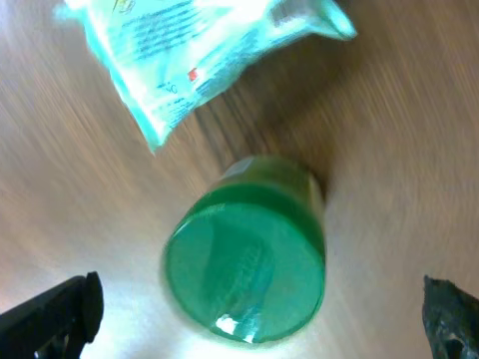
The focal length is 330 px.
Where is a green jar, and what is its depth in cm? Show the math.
Pixel: (244, 259)
Endpoints: (166, 249), (323, 249)
Size in pixels = 323 - 166 = 157 px
Actual size ≈ 6.3 cm
Depth = focal length · actual size / size in pixels = 330 · 6.3 / 157 = 13.2 cm
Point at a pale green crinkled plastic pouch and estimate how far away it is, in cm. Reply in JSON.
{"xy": [176, 46], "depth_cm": 14.8}
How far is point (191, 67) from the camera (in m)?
0.151
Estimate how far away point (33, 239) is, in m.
0.250
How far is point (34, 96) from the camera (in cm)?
21.5
